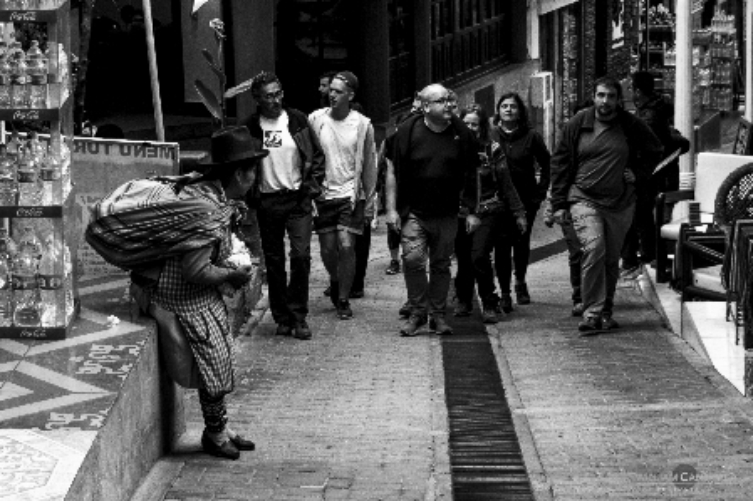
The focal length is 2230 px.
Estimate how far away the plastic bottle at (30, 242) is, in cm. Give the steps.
Edges: (31, 226), (31, 257)
Real span ≈ 15.9 cm
Apparent span = 257 - 226 = 31 px
Depth = focal length * real span / apparent span = 2230 * 15.9 / 31 = 1143.8 cm
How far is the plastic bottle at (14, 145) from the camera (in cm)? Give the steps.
Edges: (15, 131), (12, 160)
Real span ≈ 14.8 cm
Apparent span = sqrt((15 - 12)^2 + (160 - 131)^2) = 29 px
Depth = focal length * real span / apparent span = 2230 * 14.8 / 29 = 1138.1 cm
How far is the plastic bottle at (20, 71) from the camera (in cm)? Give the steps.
Edges: (19, 42), (19, 107)
Real span ≈ 33.3 cm
Apparent span = 107 - 42 = 65 px
Depth = focal length * real span / apparent span = 2230 * 33.3 / 65 = 1142.4 cm
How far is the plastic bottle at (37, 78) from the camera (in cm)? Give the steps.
Edges: (35, 40), (39, 108)
Real span ≈ 34.9 cm
Apparent span = sqrt((39 - 35)^2 + (108 - 40)^2) = 68 px
Depth = focal length * real span / apparent span = 2230 * 34.9 / 68 = 1144.5 cm
